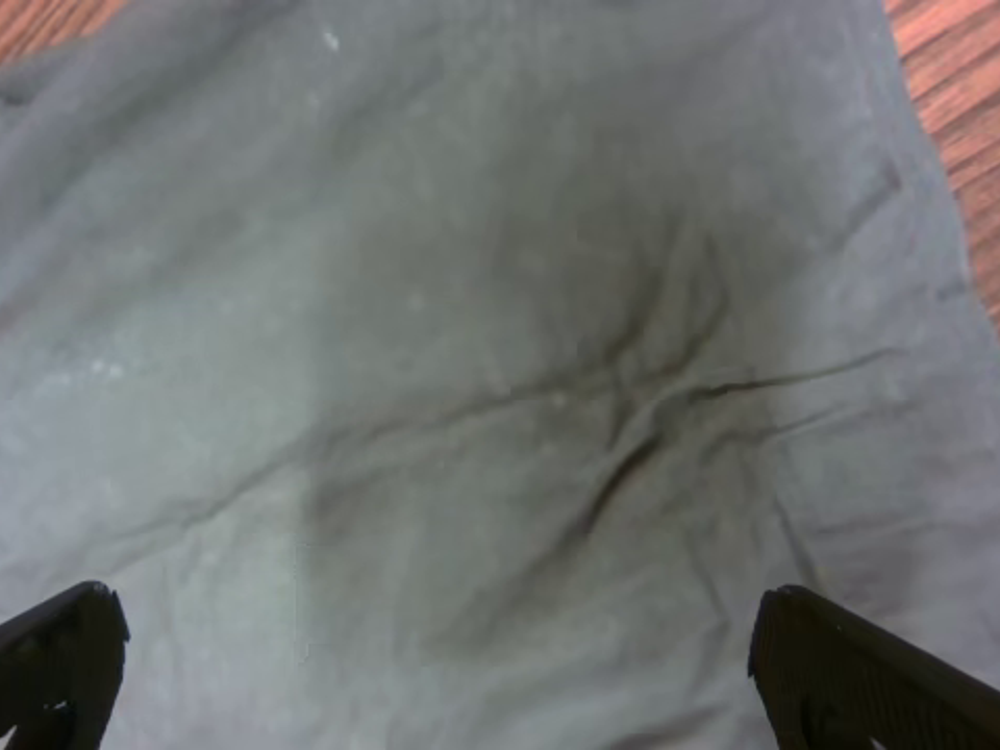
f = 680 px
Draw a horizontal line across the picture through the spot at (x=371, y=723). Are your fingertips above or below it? Above
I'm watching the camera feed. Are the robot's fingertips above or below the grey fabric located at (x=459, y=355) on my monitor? Below
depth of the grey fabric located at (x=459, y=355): About 18.2 centimeters
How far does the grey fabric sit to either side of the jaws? 0.5 centimeters right
